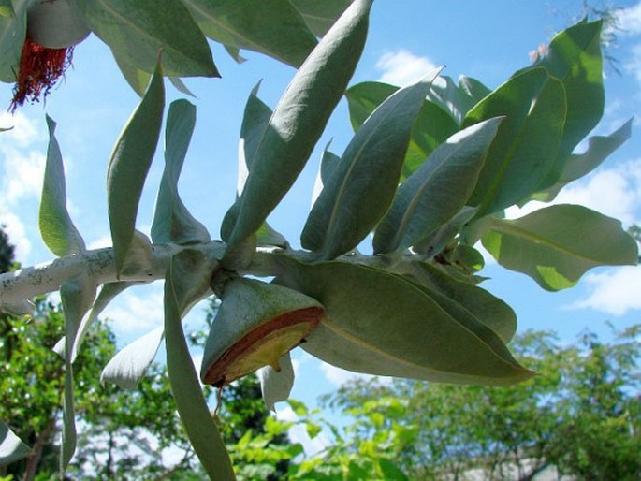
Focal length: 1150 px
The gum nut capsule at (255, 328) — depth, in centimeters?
54

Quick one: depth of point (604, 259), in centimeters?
78

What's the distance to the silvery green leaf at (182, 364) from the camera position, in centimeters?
53

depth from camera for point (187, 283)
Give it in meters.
0.58

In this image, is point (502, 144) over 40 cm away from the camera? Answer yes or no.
yes

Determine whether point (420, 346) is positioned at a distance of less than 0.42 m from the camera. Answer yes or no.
no

